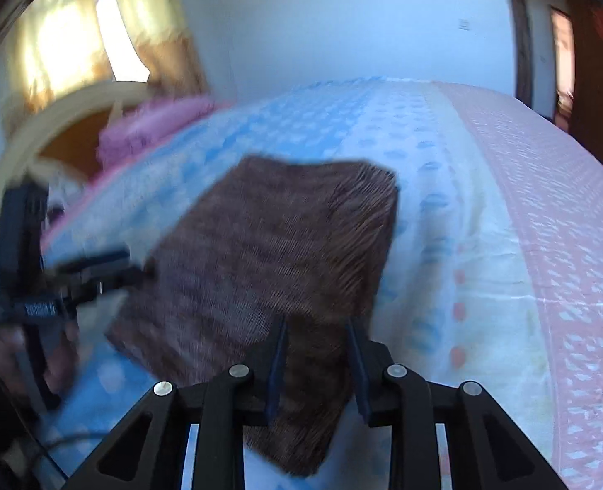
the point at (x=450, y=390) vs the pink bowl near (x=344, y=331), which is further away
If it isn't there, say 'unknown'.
unknown
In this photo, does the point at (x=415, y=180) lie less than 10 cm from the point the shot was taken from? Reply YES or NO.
NO.
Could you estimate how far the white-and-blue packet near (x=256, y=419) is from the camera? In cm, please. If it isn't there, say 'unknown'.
unknown
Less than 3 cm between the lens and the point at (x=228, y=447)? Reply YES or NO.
NO.
